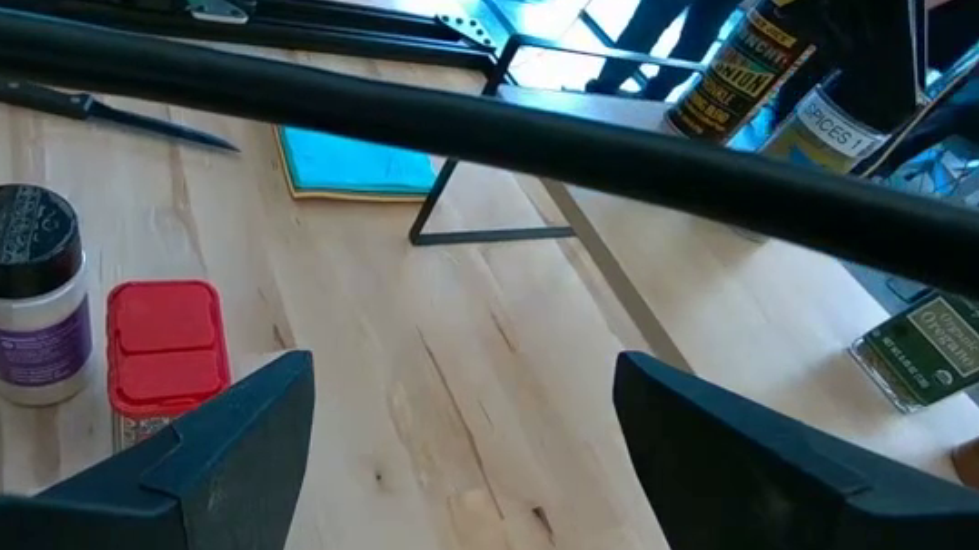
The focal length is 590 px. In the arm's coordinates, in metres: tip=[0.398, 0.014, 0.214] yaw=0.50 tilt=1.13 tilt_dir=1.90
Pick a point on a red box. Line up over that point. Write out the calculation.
Red box: pixel (166, 354)
Going straight down, the gripper lands: below the picture
Offset right in the picture ≈ -0.070 m
Offset up in the picture ≈ 0.082 m
Picture right, in the arm's axes = (cos(yaw), sin(yaw)) = (cos(0.50), sin(0.50)) = (0.878, 0.479)
Picture up, in the arm's axes = (-sin(yaw), cos(yaw)) = (-0.479, 0.878)
Move = offset right × picture right + offset up × picture up = -0.070 × (0.878, 0.479) + 0.082 × (-0.479, 0.878) = (-0.101, 0.038) m
New position = tip + move = (0.398, 0.014) + (-0.101, 0.038) = (0.297, 0.052) m
Distance to move = √((-0.101)² + 0.038²) = 0.108 m
Lined up before moving (within 0.02 m)? 0.108 ≥ 0.02, so no
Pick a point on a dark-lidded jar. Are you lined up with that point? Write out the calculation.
Dark-lidded jar: pixel (20, 291)
Going straight down, the gripper lands: below the picture
Offset right in the picture ≈ -0.128 m
Offset up in the picture ≈ 0.091 m
Picture right, in the arm's axes = (cos(yaw), sin(yaw)) = (cos(0.50), sin(0.50)) = (0.878, 0.479)
Picture up, in the arm's axes = (-sin(yaw), cos(yaw)) = (-0.479, 0.878)
Move = offset right × picture right + offset up × picture up = -0.128 × (0.878, 0.479) + 0.091 × (-0.479, 0.878) = (-0.156, 0.019) m
New position = tip + move = (0.398, 0.014) + (-0.156, 0.019) = (0.242, 0.033) m
Distance to move = √((-0.156)² + 0.019²) = 0.157 m
Lined up (within 0.02 m)? 0.157 ≥ 0.02, so no
